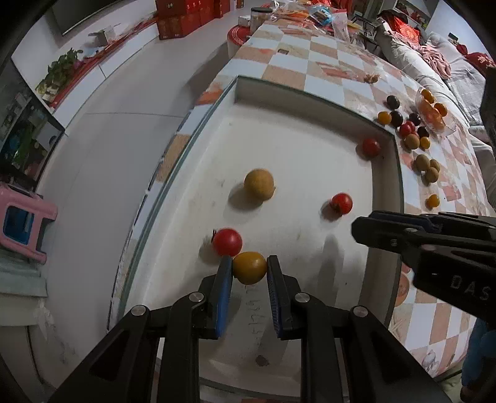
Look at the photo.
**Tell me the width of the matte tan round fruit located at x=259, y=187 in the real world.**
2.6 cm.

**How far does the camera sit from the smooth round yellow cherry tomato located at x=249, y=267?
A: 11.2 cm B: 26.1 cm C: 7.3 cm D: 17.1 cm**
A

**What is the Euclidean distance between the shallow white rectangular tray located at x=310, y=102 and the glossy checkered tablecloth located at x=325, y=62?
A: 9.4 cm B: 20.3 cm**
B

